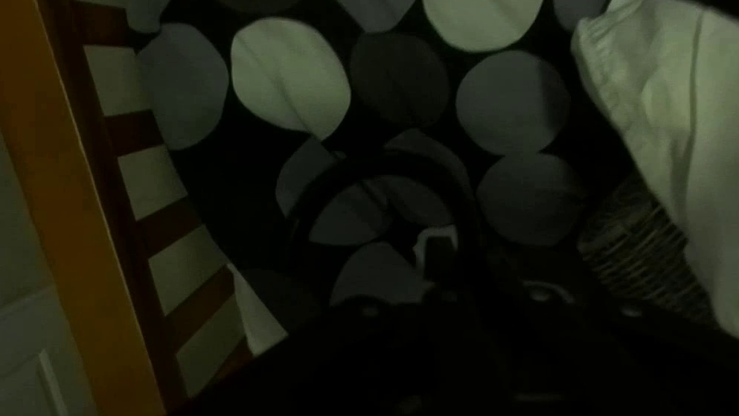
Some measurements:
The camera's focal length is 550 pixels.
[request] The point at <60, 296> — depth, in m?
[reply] 0.441 m
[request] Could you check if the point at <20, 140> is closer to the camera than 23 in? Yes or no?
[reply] yes
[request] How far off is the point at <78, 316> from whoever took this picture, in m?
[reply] 0.445 m
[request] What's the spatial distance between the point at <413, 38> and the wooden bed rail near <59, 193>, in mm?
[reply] 313 mm
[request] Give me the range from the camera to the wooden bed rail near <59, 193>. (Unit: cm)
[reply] 41.5 cm
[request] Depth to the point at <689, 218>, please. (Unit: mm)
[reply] 318 mm
